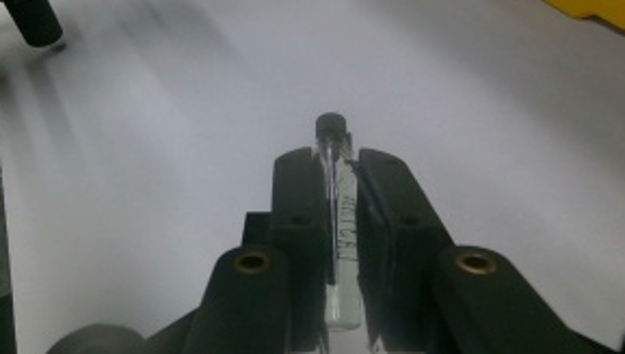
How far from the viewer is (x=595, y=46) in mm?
219

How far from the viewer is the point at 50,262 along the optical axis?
0.208 m

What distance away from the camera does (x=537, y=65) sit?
22.0 cm

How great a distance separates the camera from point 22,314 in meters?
0.195

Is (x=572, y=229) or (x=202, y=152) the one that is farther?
(x=202, y=152)

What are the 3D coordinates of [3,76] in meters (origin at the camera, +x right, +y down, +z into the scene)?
(-0.205, -0.067, 0.299)

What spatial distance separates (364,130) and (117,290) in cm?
12.8

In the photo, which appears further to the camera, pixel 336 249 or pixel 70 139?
pixel 70 139

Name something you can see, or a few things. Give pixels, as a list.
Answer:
- small clear glass vial (338, 225)

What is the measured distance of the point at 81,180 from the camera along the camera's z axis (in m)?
0.233

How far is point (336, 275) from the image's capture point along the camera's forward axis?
0.266ft

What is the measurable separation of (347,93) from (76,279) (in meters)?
0.150

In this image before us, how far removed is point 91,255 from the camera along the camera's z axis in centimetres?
20.5

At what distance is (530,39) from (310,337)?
0.679ft

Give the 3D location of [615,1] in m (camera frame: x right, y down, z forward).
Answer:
(0.131, -0.077, 0.206)

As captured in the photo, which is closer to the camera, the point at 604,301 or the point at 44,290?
the point at 604,301

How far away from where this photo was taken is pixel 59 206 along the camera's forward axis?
22.5 centimetres

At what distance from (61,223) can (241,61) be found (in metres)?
0.125
